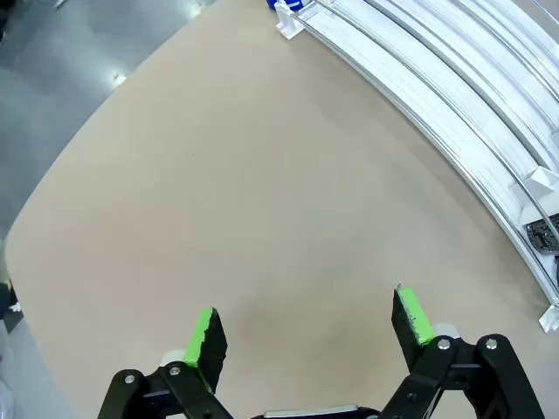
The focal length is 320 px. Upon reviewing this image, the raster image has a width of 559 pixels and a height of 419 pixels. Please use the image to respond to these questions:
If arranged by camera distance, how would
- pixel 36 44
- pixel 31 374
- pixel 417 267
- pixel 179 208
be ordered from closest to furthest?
pixel 417 267 → pixel 179 208 → pixel 31 374 → pixel 36 44

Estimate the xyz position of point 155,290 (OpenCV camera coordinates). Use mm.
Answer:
(-113, 70, 271)

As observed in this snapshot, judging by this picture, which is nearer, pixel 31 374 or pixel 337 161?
pixel 337 161

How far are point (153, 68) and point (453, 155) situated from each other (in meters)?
0.31

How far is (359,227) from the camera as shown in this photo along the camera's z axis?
0.791ft

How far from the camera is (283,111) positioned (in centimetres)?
26.4

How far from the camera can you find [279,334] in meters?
0.24

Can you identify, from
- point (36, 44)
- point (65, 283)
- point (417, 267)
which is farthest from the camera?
point (36, 44)

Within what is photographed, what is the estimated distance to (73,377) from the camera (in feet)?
0.94

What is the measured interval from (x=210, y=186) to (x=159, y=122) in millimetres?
91

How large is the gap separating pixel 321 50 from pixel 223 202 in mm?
166

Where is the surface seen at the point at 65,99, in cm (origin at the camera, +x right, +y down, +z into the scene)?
(-129.2, -68.9, 152.6)

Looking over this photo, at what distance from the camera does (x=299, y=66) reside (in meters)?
0.27

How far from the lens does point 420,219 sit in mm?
232

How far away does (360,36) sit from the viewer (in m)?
0.25

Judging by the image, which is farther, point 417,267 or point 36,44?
point 36,44

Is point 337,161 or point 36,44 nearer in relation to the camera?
point 337,161

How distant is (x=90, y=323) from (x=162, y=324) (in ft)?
0.32

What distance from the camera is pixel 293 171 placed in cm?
25.7

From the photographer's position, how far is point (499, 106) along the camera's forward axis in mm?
218

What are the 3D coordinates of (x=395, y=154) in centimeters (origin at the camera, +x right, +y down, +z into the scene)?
(9.3, -4.7, 24.1)

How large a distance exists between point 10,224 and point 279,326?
2.19 metres

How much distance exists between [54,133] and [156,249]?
71.20 inches
